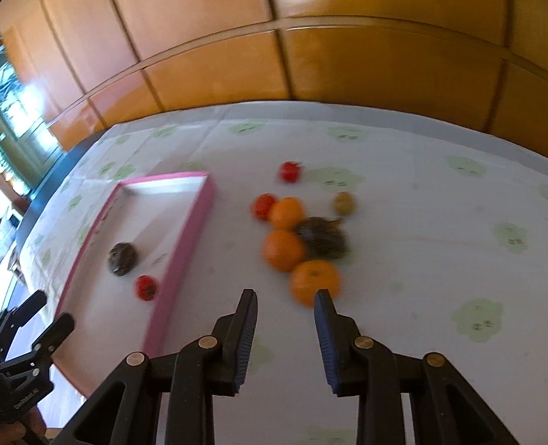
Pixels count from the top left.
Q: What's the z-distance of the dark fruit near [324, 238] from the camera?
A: Around 201 millimeters.
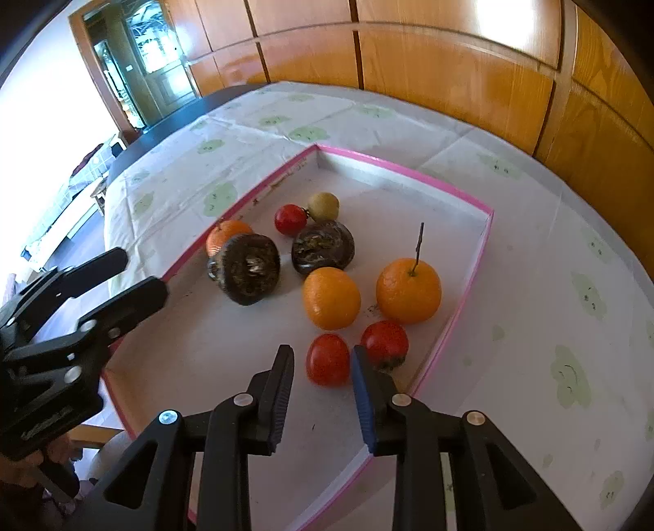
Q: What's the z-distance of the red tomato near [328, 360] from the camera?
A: Around 132 millimeters.
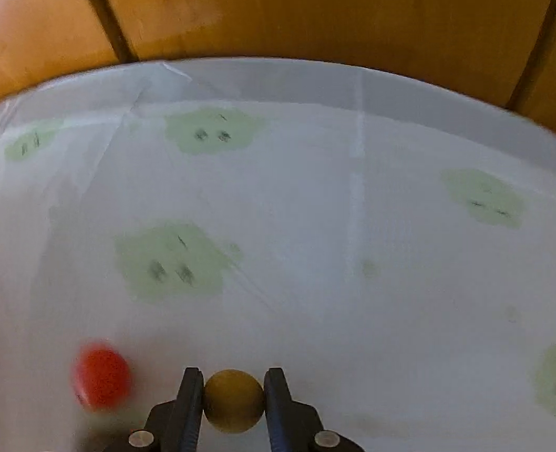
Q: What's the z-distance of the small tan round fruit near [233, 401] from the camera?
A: Around 96 millimeters.
